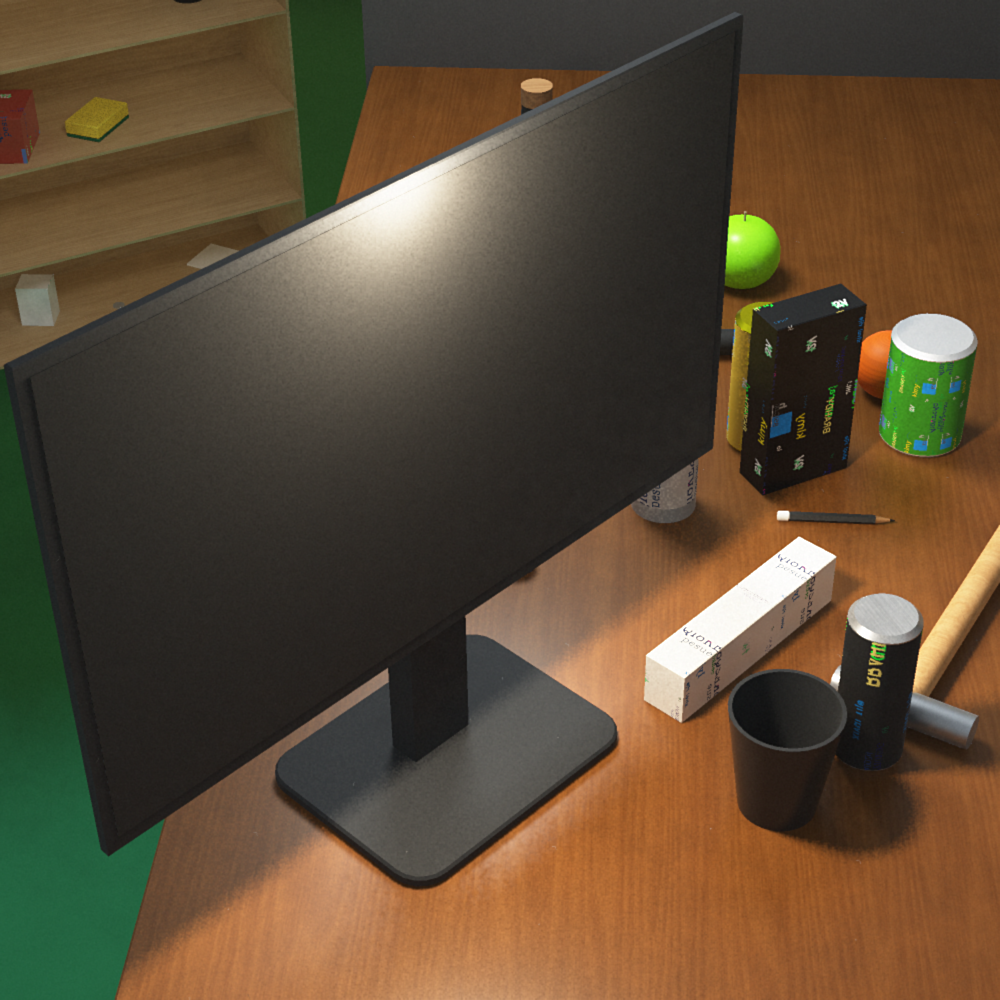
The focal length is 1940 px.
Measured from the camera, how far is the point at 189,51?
350.7 cm

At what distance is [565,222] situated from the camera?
4.149ft

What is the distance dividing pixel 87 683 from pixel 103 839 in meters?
0.127

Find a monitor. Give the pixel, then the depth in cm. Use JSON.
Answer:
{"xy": [384, 466], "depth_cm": 123.6}

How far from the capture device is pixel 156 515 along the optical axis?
1.103 metres

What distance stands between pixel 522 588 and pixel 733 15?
515 mm

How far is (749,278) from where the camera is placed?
1933 millimetres

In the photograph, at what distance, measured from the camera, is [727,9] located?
7.570 ft

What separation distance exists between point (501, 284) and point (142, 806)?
399mm

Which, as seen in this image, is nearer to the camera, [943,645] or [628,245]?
[628,245]

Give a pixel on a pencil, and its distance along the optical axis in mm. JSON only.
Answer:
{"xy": [831, 517], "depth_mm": 1662}

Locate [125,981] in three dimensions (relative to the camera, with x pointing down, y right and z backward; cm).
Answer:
(32.0, -24.9, -129.0)

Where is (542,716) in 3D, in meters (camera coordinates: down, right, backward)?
(0.164, 0.032, -1.470)

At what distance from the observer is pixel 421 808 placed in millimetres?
1397

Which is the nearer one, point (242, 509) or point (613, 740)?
point (242, 509)

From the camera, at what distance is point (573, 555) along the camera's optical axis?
1636 millimetres

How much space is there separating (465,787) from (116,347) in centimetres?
51.5

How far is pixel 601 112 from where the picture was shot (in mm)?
1242

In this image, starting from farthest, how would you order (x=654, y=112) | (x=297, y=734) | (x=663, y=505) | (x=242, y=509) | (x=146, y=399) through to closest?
(x=663, y=505), (x=297, y=734), (x=654, y=112), (x=242, y=509), (x=146, y=399)
